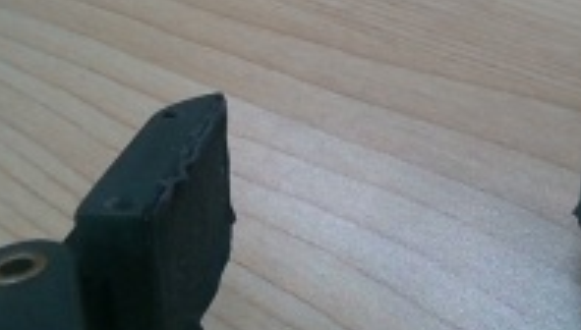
[INFO] camera-to-surface at (352,325) distance (centimeters): 12.0
[INFO] depth reading for the surface at (137,86) (centimeters): 17.4
[INFO] the surface at (570,319) distance from the surface at (470,219) (centimeters): 2.5
[INFO] the surface at (455,222) z distance from camera (centimeters): 12.3
